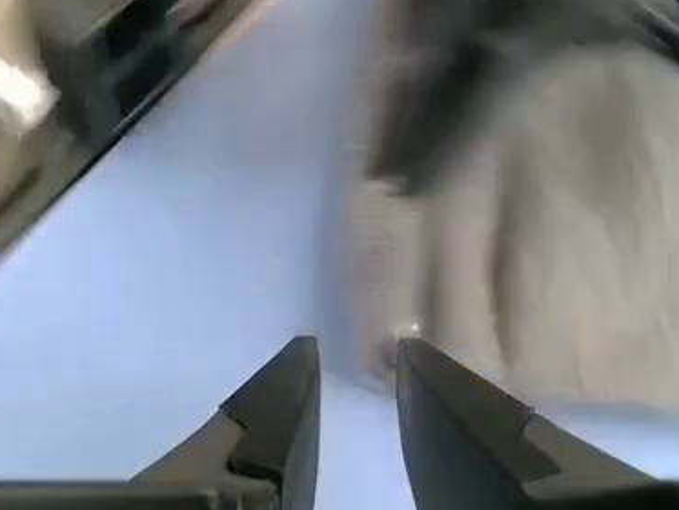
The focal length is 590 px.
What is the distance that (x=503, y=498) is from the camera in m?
0.066

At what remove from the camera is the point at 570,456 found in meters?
0.065

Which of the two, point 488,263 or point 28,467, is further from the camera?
point 488,263

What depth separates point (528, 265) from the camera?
0.714 feet

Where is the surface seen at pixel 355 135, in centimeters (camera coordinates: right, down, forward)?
(0.6, -4.6, 23.0)

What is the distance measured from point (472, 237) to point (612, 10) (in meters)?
0.087

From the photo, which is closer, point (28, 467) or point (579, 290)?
point (28, 467)

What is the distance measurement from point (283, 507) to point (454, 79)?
13.7 cm

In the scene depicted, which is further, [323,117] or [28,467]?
[323,117]

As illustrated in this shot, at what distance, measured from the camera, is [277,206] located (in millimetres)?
207

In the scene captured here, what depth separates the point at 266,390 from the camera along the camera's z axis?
0.080 meters

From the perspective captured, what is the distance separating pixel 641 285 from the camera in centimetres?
22.6

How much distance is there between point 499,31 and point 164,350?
0.428ft

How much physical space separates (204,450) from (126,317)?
0.125 metres

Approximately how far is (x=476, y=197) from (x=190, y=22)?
12.9cm

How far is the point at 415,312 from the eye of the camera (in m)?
0.201

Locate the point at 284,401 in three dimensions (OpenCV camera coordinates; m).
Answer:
(-0.007, 0.019, 0.077)

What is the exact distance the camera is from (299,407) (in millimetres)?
76

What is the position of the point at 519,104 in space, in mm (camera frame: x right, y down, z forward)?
(71, -60, 242)

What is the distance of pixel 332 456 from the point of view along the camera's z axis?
17.4 centimetres

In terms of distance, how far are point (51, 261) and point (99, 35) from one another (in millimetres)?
72
